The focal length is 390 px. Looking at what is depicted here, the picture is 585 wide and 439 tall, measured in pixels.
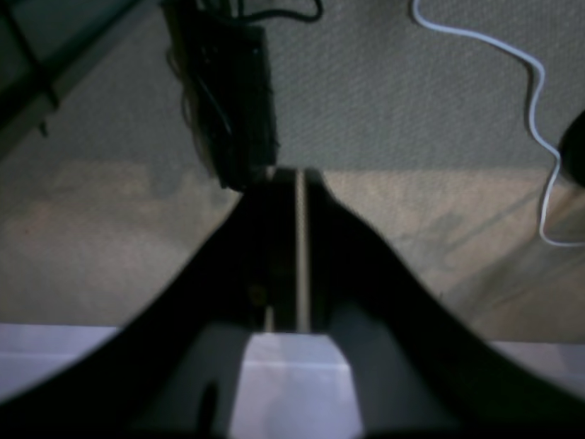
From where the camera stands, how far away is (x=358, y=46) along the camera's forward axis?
1.442 ft

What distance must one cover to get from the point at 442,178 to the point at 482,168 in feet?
0.181

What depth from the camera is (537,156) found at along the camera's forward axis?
53.5 centimetres

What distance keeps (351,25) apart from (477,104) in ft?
0.623

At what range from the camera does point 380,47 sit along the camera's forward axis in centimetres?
44.0

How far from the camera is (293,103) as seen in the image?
486 millimetres

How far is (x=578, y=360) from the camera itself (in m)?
0.854

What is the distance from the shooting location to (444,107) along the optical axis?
0.489m

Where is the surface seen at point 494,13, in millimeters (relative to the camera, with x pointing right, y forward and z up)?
(218, 416, 222)

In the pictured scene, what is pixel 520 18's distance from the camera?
41.8cm

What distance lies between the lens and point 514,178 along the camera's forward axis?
1.835 ft

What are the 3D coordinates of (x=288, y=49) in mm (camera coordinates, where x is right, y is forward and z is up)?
(-5, 443, 193)

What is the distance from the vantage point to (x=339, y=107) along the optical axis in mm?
488

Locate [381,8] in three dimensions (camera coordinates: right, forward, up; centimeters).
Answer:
(9.5, 41.3, 22.4)
